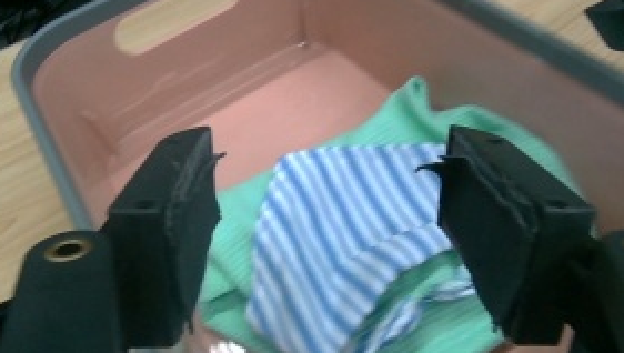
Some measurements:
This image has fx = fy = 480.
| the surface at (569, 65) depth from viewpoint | 7.7 inches |
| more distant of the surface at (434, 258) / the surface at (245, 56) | the surface at (245, 56) |
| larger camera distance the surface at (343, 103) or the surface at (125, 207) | the surface at (343, 103) |
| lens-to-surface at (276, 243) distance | 8.5 inches |
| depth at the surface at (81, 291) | 2.5 inches |
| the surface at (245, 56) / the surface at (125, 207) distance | 10.4 inches |
